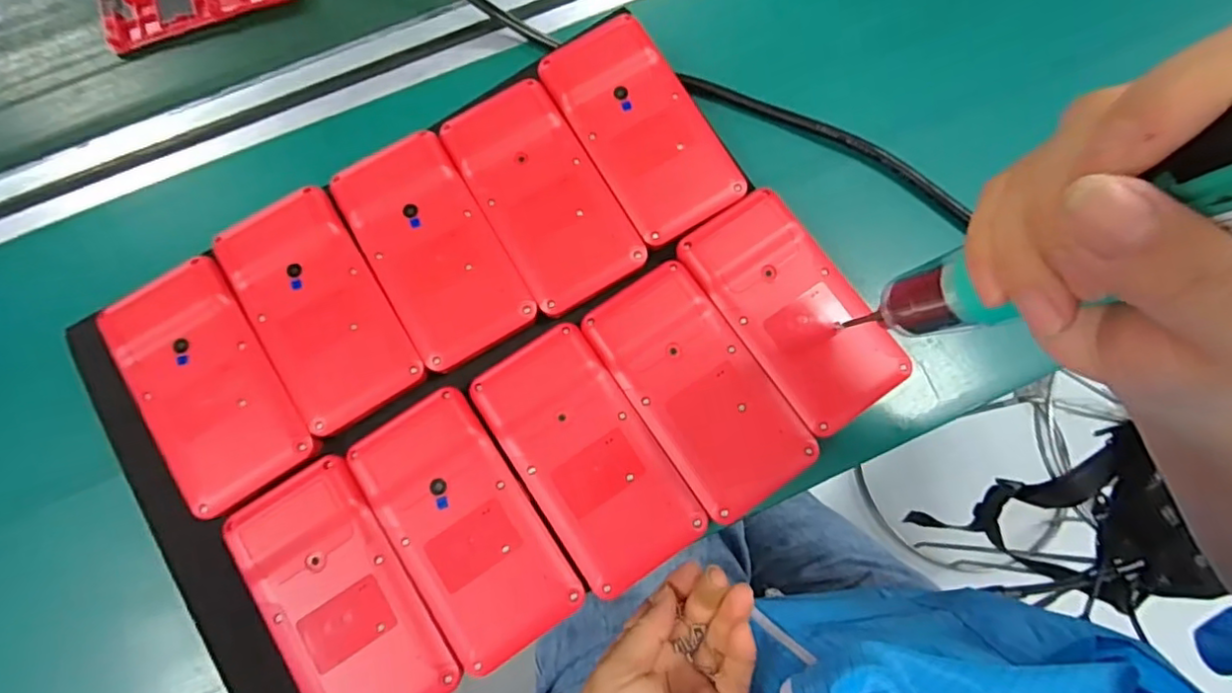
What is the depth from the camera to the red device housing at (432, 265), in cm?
30.8
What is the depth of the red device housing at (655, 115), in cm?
31.7
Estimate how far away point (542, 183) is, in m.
0.306
